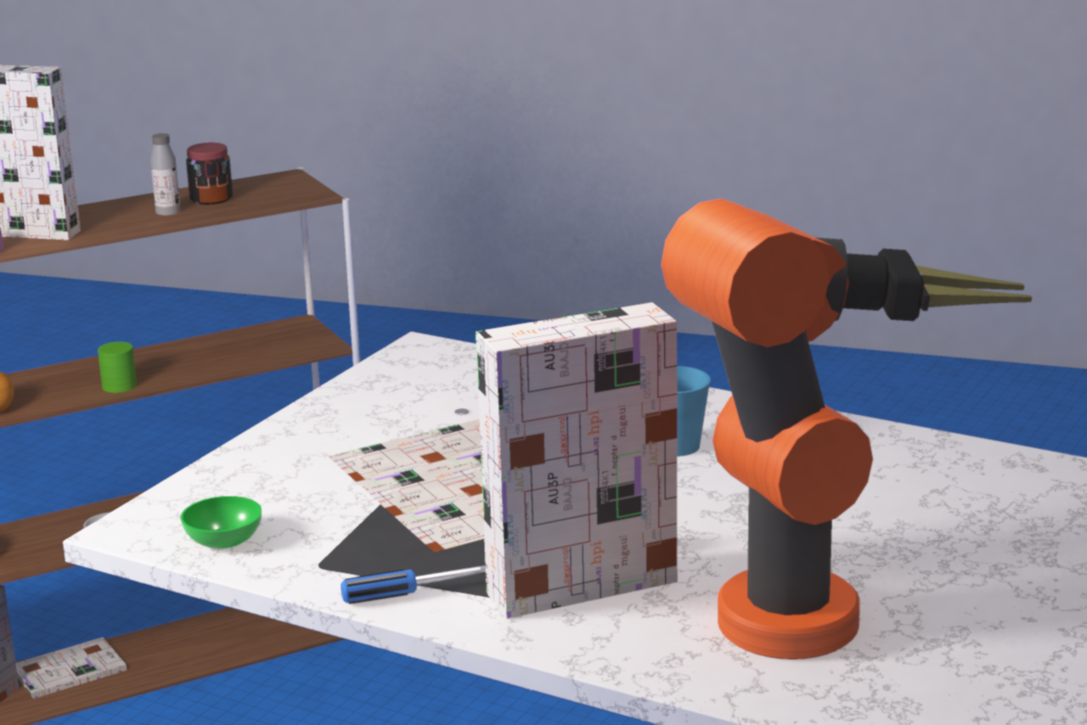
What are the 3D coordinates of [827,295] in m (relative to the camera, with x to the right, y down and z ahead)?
(0.282, -0.066, 2.021)

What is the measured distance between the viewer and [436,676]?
379.7 cm

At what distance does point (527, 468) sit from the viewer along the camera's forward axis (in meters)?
2.038

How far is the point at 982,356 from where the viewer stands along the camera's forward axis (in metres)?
5.161

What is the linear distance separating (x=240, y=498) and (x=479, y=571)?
316 mm

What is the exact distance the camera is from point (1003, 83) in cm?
489.1

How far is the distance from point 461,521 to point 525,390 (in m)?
0.341

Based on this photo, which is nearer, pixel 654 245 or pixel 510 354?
pixel 510 354

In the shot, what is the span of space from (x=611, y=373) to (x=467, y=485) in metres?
0.409

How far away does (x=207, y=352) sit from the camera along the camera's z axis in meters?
3.750

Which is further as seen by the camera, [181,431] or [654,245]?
[654,245]

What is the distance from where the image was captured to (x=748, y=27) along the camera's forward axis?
16.507 ft

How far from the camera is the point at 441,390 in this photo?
2662 millimetres

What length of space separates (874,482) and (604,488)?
0.435 m

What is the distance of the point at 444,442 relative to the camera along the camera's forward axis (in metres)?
2.503

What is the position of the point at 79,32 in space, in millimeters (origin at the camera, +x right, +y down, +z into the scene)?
(-1282, -911, 5615)

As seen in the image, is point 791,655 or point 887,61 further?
point 887,61

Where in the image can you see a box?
(578, 457)
